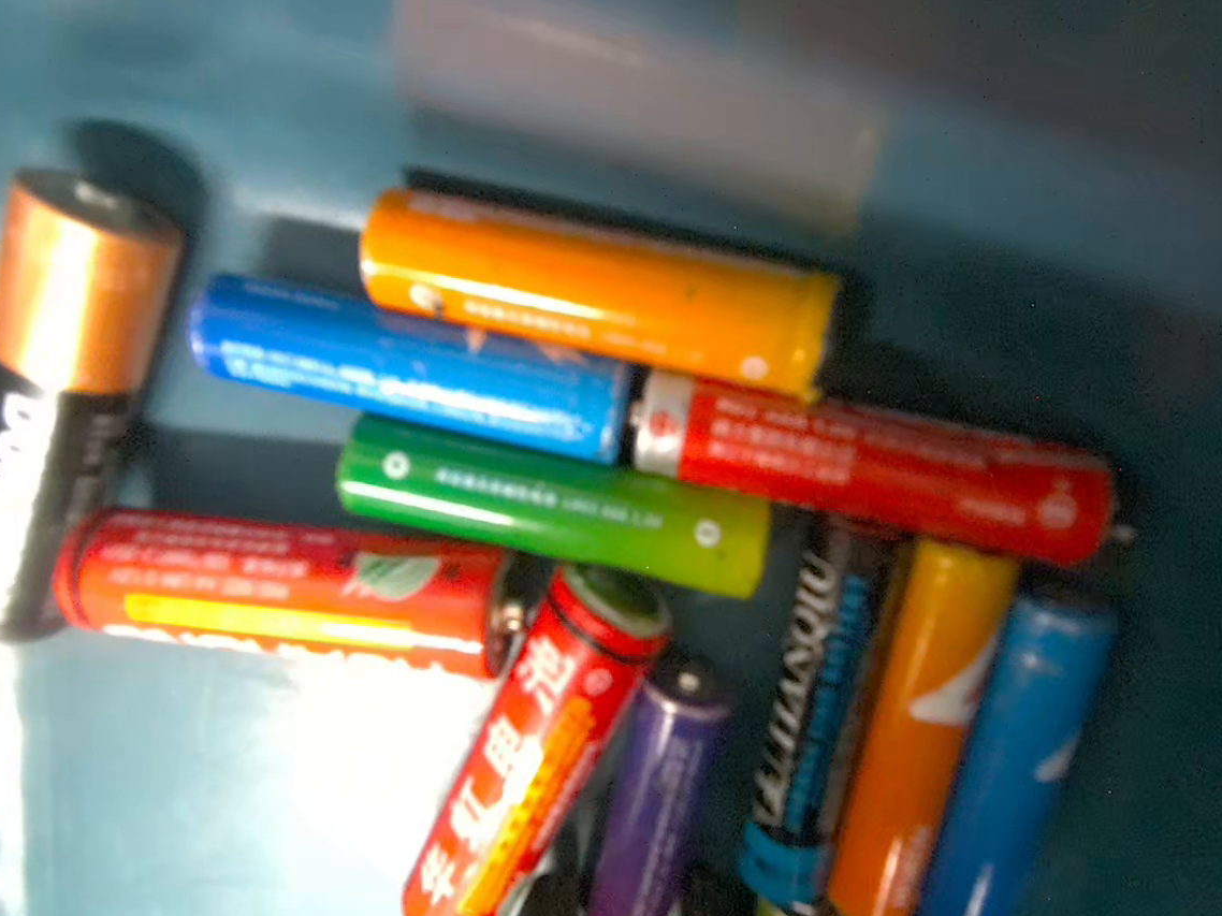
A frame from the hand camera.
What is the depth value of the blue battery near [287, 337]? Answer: Depth: 65 millimeters.
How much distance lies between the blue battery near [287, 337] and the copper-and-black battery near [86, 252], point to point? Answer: Roughly 19 millimeters.
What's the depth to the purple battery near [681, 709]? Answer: Maybe 74 millimeters.
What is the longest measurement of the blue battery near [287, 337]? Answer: Somewhere around 40 millimeters.
